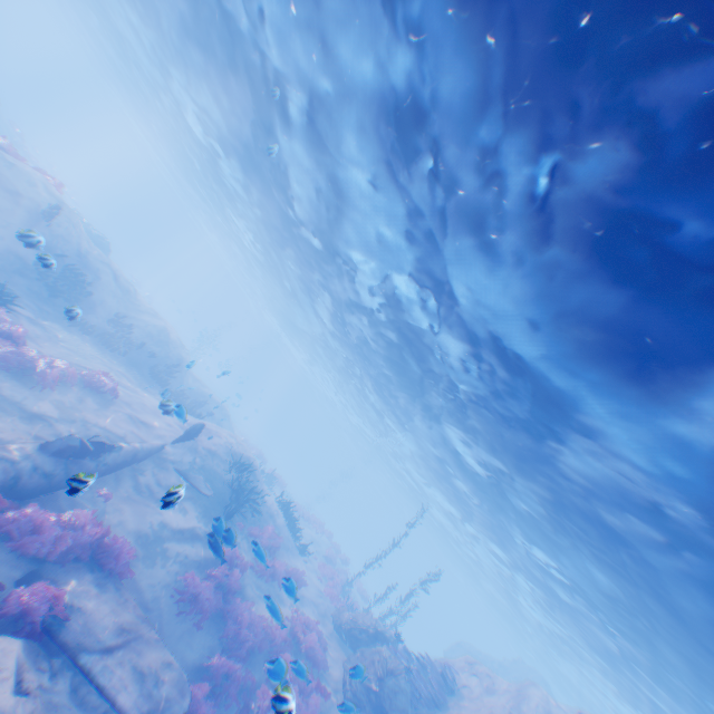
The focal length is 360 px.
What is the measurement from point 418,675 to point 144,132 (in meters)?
67.0

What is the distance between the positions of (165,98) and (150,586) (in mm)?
34454

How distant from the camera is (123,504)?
10.9m

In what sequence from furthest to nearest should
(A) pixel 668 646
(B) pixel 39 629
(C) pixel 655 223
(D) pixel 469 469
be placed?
(D) pixel 469 469 → (A) pixel 668 646 → (B) pixel 39 629 → (C) pixel 655 223

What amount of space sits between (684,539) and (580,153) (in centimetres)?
1075

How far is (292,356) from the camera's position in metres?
69.2

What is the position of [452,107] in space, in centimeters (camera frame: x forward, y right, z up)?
(780, 208, 545)

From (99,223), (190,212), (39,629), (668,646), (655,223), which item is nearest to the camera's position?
(655,223)

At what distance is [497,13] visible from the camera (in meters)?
6.03

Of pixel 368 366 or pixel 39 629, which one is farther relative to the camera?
pixel 368 366

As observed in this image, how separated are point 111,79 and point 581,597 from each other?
7256 cm

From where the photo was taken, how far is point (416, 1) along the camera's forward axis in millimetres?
7039

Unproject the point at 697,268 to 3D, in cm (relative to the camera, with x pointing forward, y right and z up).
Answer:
(585, 558, 145)

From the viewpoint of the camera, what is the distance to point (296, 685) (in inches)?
442

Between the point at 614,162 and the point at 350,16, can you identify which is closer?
the point at 614,162

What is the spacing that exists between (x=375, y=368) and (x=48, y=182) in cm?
2038

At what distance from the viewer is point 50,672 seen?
7.00 m

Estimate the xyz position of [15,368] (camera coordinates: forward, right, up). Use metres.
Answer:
(11.29, -10.81, -0.37)

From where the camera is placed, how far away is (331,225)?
16891mm

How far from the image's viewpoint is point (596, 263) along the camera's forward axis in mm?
7238

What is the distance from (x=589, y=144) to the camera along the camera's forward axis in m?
6.06

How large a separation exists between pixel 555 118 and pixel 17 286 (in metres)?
19.9

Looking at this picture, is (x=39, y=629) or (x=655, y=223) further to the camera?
(x=39, y=629)
